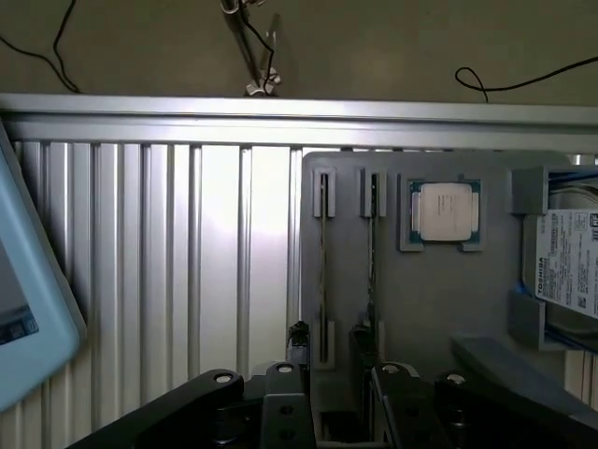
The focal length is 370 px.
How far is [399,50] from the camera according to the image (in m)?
1.094

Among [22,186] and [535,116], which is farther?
[535,116]

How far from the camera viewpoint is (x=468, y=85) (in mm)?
1096

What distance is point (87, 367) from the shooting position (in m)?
0.289

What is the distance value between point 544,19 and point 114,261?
1365 millimetres

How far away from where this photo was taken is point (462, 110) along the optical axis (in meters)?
0.282

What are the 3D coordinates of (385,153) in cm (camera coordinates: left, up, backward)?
(-6.6, 5.6, -27.7)

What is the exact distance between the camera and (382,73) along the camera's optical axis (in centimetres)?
109.5

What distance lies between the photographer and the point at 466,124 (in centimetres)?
28.5

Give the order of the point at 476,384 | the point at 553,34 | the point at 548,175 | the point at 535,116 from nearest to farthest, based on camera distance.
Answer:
the point at 476,384
the point at 548,175
the point at 535,116
the point at 553,34

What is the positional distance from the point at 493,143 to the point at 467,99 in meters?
0.945

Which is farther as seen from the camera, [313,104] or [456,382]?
[313,104]

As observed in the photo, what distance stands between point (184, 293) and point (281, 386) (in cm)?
20.8

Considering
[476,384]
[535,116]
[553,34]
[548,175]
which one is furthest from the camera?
[553,34]

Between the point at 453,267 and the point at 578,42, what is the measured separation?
4.069ft

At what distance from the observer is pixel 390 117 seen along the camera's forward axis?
0.283 m

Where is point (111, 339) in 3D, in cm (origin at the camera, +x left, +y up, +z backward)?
(14.8, -8.7, -28.8)

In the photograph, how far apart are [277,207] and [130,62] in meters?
1.085

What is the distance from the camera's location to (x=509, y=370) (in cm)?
22.4

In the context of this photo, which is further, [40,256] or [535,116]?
[535,116]

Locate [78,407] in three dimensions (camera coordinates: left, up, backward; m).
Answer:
(0.176, -0.143, -0.290)

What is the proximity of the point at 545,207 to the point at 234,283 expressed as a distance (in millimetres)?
226

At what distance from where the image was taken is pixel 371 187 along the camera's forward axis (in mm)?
258
